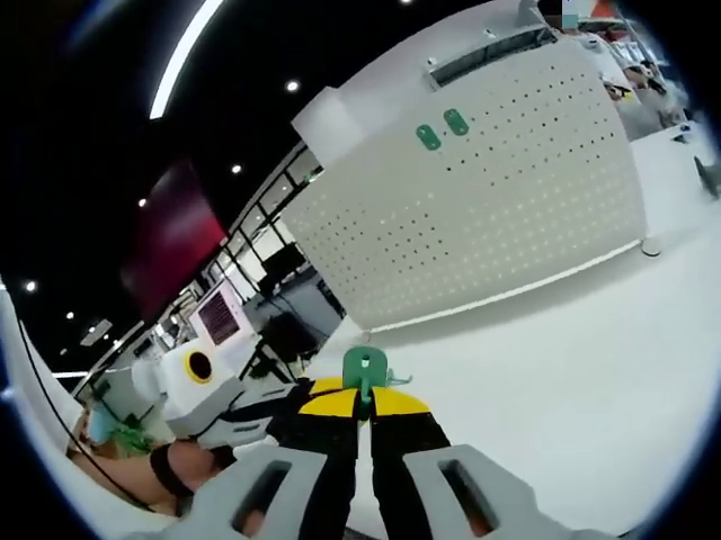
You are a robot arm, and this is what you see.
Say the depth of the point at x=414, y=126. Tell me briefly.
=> Looks like 313 mm.
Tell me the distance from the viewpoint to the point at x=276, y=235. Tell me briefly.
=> Its depth is about 4665 mm.
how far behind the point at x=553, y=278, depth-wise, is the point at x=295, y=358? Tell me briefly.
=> Roughly 2316 mm farther from the camera.
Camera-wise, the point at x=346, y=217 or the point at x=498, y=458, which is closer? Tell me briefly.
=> Going with the point at x=498, y=458.
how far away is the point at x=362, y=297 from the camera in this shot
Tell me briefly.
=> I'd estimate 549 mm.
